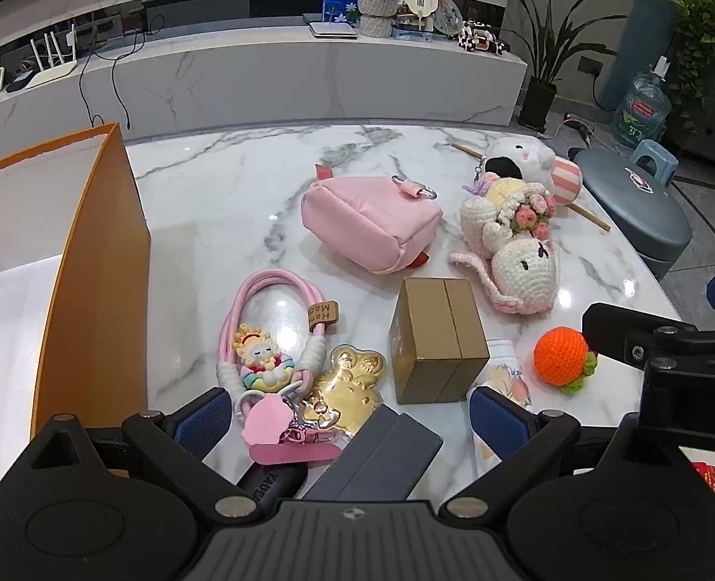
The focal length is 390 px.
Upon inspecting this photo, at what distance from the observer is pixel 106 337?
17.8cm

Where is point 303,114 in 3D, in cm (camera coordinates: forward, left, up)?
(128.0, 18.6, 61.3)

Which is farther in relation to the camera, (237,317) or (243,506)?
(237,317)

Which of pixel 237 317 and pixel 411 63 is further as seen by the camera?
pixel 411 63

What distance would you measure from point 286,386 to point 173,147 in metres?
0.35

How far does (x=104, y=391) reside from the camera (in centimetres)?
16.1

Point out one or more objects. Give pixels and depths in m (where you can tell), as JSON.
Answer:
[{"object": "small doll charm", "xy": [263, 359], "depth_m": 0.237}, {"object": "gold embossed bear-shaped plaque", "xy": [348, 387], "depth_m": 0.243}, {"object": "dark grey folded case", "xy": [377, 461]}, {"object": "soft pink fabric pouch", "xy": [369, 223], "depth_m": 0.266}, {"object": "gold-brown square cardboard box", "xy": [438, 342], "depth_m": 0.210}]

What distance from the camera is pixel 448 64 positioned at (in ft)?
4.01

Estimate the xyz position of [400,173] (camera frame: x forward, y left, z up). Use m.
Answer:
(0.415, -0.046, 0.127)

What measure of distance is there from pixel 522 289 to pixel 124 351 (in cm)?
27.3

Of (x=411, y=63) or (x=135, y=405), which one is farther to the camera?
(x=411, y=63)

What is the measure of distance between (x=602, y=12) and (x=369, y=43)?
1.22 metres

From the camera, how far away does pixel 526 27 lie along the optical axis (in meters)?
1.34

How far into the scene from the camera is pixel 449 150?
0.47 metres

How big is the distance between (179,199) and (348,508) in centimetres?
36.7

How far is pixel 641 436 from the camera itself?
76mm

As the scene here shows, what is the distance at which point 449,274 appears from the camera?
324 mm

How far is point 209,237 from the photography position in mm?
326
